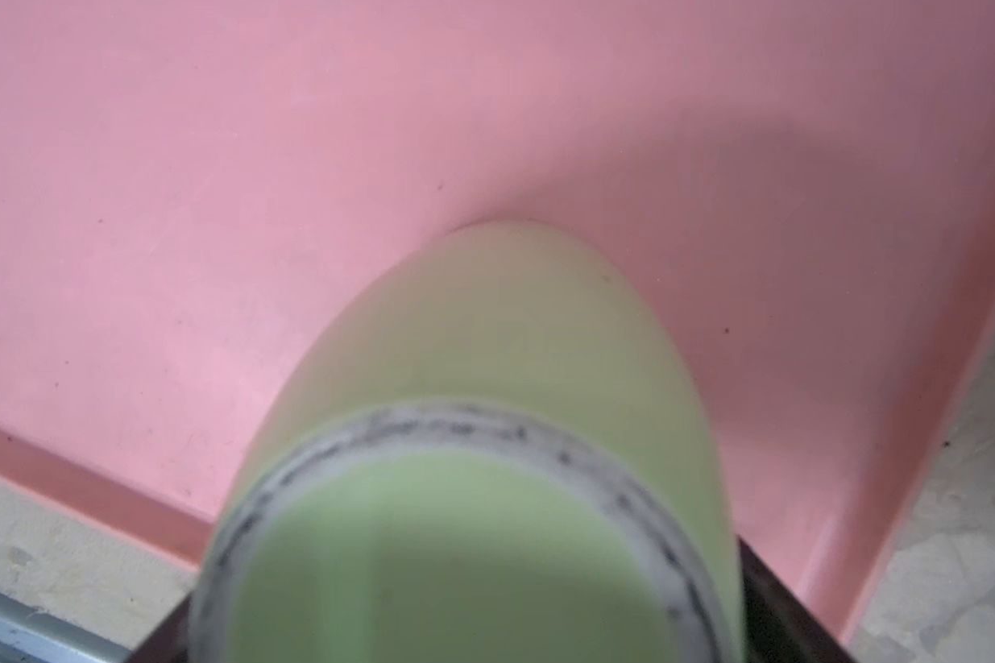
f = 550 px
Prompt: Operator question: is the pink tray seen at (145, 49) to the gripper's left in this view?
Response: Yes

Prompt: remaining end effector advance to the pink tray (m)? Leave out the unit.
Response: 0.109

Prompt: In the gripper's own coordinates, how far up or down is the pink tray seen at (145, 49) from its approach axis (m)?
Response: 0.068 up

